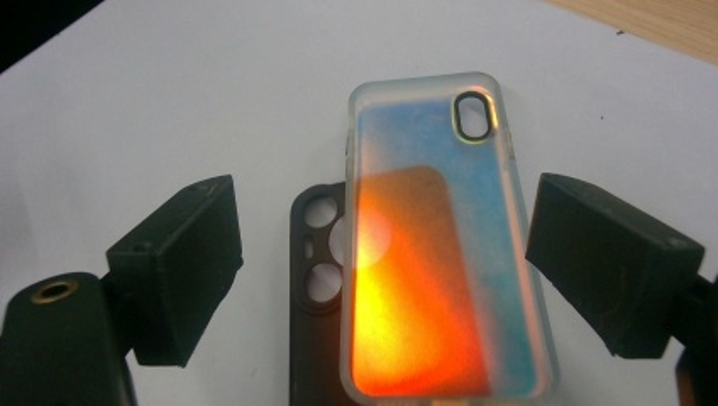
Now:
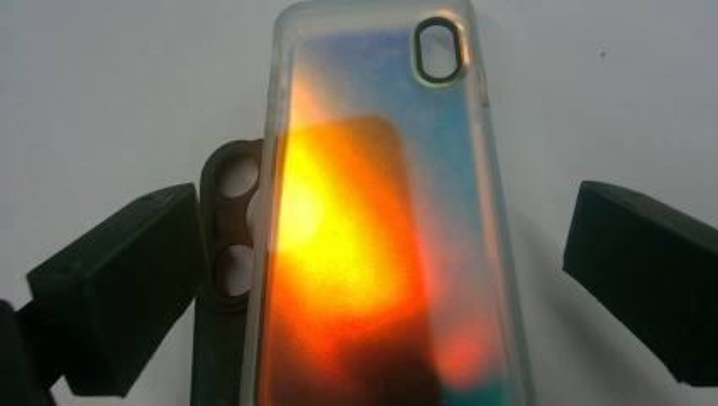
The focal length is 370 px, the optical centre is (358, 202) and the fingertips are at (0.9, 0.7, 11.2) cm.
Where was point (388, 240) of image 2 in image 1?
[441, 258]
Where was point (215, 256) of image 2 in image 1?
[306, 271]
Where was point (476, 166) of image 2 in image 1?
[508, 204]
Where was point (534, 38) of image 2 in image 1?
[547, 105]
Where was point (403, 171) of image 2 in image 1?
[451, 207]
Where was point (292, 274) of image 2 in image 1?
[370, 285]
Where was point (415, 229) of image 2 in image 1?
[462, 250]
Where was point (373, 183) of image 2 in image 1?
[428, 216]
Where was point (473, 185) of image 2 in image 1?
[504, 217]
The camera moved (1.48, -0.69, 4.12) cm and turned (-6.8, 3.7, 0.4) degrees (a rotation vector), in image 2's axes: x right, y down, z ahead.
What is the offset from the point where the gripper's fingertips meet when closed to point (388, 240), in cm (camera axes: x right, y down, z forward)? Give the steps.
Match in image 1: (441, 258)
Lens distortion: small
Without the rotation = (441, 258) rotated by (6.8, -3.7, -0.4) degrees = (416, 213)
Shift in x = 416 - 388 = 28 px
Pixels from centre = 416 - 358 = 58 px
Depth = (focal length · move right - pixels from centre · move ahead) / shift = (370 · 1.48 - 58 · 4.12) / 28 = (547.6 - 238.96) / 28 = 308.64 / 28 = 11.0 cm
Right of the camera = (x - centre x) · depth / focal length = (388 - 358) · 11.0 / 370 = 0.9 cm
Down from the camera = (y - centre y) · depth / focal length = (240 - 202) · 11.0 / 370 = 1.1 cm
From the fingertips = (right, down, depth) - fingertips = (0.9, 1.1, 11.0) - (0.9, 0.7, 11.2) = (0.0, 0.4, -0.2) cm
Is that point where the fingertips would close? yes
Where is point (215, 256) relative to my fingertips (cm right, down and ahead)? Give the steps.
Match in image 1: (306, 271)
Lens distortion: small
Without the rotation = (306, 271) rotated by (6.8, -3.7, -0.4) degrees = (283, 227)
Shift in x = 283 - 215 = 68 px
Pixels from centre = 283 - 358 = -75 px
Depth = (focal length · move right - pixels from centre · move ahead) / shift = (370 · 1.48 - (-75) · 4.12) / 68 = (547.6 - (-309)) / 68 = 856.6 / 68 = 12.6 cm
Right of the camera = (x - centre x) · depth / focal length = (215 - 358) · 12.6 / 370 = -4.9 cm
Down from the camera = (y - centre y) · depth / focal length = (256 - 202) · 12.6 / 370 = 1.8 cm
From the fingertips = (right, down, depth) - fingertips = (-4.9, 1.8, 12.6) - (0.9, 0.7, 11.2) = (-5.8, 1.1, 1.4) cm
Is that point where the fingertips would close? no
